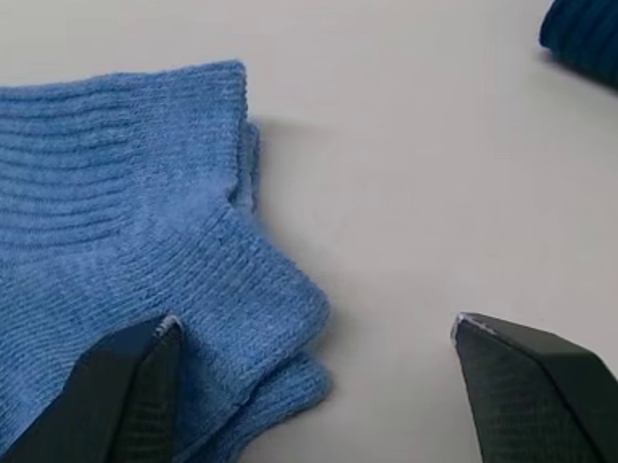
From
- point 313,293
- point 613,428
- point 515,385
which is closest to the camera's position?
point 613,428

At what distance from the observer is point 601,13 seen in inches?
5.21

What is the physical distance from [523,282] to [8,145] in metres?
0.106

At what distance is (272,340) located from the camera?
10.5 centimetres

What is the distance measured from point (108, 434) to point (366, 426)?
0.149 ft

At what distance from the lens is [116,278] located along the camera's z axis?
0.108 m

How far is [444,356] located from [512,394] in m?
0.015

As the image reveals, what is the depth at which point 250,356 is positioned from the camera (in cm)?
10.4

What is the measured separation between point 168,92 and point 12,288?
1.94 inches

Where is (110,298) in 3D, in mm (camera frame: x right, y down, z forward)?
(-34, 12, 106)

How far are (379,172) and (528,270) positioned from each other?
3.3 centimetres

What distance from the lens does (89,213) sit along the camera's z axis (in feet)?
0.393

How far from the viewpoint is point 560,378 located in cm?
7.5

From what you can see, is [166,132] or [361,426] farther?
[166,132]

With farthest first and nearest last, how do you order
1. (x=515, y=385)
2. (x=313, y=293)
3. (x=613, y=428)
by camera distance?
1. (x=313, y=293)
2. (x=515, y=385)
3. (x=613, y=428)

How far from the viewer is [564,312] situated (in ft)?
0.344

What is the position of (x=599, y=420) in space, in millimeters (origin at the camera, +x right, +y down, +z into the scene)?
(31, 20, 68)

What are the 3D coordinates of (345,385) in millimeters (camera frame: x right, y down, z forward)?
(6, 25, 100)

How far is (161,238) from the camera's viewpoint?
11.0 cm

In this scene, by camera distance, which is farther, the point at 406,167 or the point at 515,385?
the point at 406,167

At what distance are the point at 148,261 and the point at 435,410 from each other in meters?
0.053

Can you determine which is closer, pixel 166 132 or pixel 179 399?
pixel 179 399

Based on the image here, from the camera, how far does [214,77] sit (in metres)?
0.130
